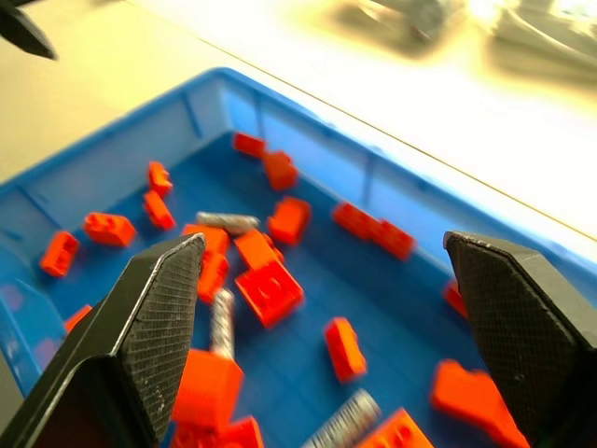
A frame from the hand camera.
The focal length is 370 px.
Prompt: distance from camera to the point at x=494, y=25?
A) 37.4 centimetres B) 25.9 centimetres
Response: A

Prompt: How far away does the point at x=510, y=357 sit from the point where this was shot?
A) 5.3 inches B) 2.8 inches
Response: B

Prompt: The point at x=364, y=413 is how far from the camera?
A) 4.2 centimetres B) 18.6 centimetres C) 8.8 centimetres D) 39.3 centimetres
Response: B

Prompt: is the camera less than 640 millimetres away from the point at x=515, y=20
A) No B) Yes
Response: B

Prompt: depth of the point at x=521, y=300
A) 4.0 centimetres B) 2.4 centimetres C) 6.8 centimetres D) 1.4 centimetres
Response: C

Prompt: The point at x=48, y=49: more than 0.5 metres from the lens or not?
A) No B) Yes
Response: A

